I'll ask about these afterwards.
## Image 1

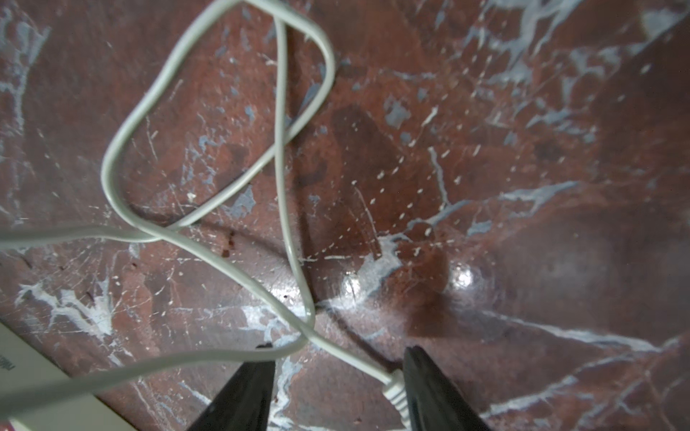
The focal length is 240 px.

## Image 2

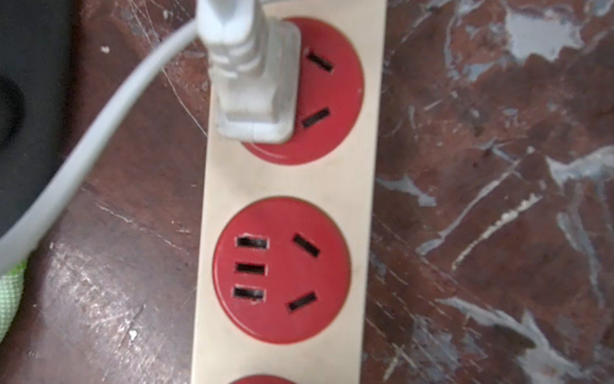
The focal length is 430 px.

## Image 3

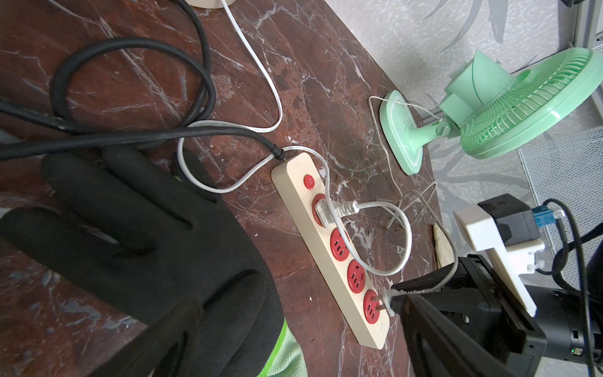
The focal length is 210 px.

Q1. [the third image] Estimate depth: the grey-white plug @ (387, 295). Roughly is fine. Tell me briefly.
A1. It's roughly 9 inches from the lens.

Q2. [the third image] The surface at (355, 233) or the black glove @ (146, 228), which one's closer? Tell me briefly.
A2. The black glove @ (146, 228) is nearer the lens.

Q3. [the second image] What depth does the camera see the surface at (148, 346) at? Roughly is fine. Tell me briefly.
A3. About 6 inches from the camera.

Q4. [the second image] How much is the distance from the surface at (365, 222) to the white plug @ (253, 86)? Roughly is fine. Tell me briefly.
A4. Somewhere around 2 inches.

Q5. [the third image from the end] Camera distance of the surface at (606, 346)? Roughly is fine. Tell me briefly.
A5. 4 inches or so.

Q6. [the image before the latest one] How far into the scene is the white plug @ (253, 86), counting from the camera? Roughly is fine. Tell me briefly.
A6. The camera is 4 inches from the white plug @ (253, 86).

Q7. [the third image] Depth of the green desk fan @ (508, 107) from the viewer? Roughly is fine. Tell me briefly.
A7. Roughly 15 inches.

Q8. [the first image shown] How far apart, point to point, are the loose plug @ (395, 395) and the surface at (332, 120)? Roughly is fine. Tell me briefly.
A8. Close to 4 inches.

